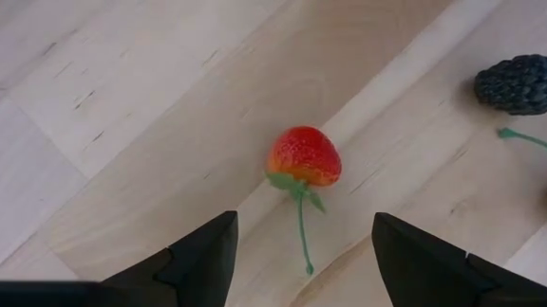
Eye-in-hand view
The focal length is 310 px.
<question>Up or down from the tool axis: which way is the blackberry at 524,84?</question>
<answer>Move up.</answer>
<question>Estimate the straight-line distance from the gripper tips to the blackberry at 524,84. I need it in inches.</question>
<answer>About 3.8 in straight-line.</answer>
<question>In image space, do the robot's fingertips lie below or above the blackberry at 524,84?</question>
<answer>In the photo, the robot's fingertips are below the blackberry at 524,84.</answer>
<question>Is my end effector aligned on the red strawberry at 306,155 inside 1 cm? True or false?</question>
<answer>False</answer>
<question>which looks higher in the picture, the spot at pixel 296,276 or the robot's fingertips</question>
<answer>The robot's fingertips are higher in the picture.</answer>
